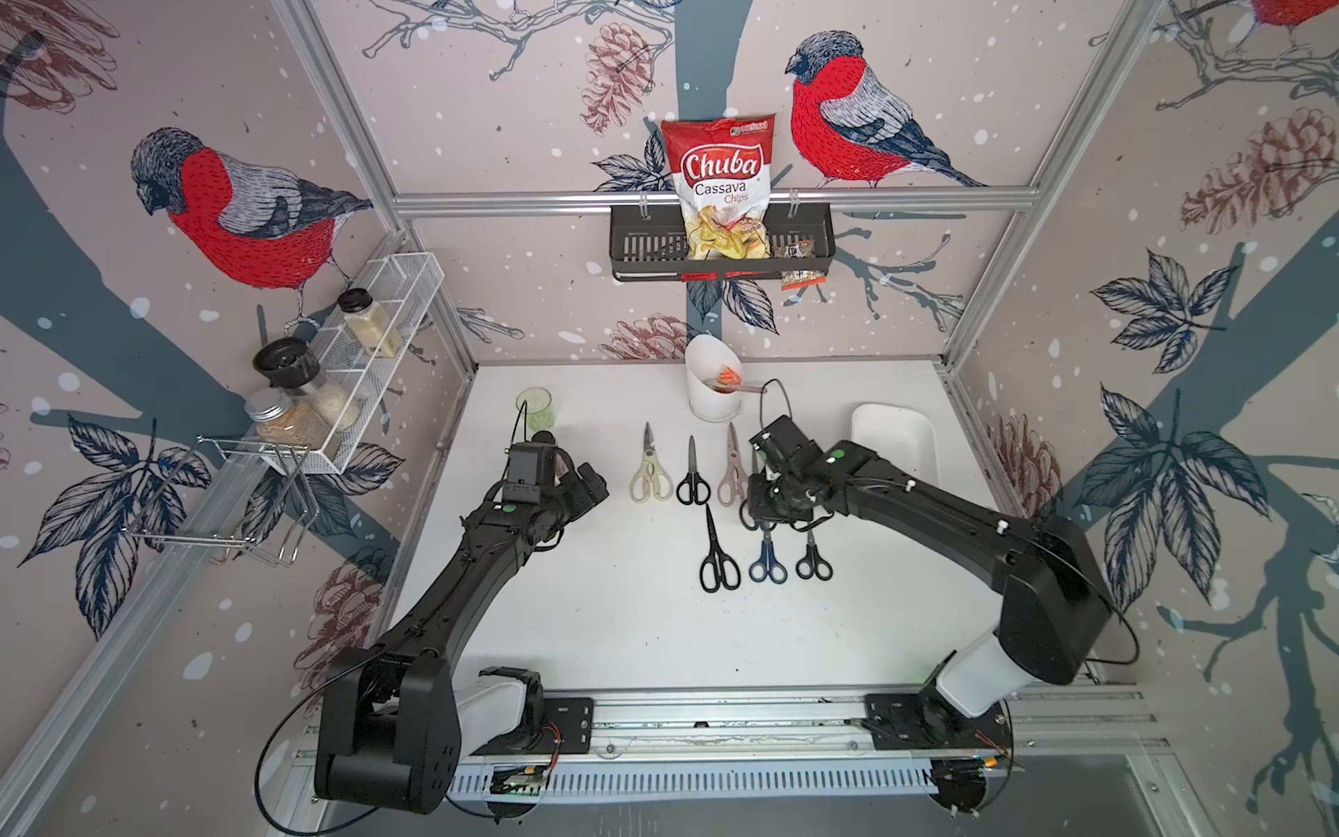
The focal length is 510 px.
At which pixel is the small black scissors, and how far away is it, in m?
(694, 489), 1.002 m
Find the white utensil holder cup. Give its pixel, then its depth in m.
(715, 375), 1.129 m
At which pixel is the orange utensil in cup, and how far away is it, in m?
(729, 380), 1.096 m
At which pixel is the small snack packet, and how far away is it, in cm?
(791, 279), 91.1 cm
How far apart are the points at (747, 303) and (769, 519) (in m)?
0.587
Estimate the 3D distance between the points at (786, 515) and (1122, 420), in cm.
55.5
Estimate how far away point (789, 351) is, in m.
1.264
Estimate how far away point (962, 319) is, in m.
1.188
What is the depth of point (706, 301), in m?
1.178
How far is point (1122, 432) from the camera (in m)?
0.797
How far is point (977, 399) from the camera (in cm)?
118.7
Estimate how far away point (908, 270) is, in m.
1.132
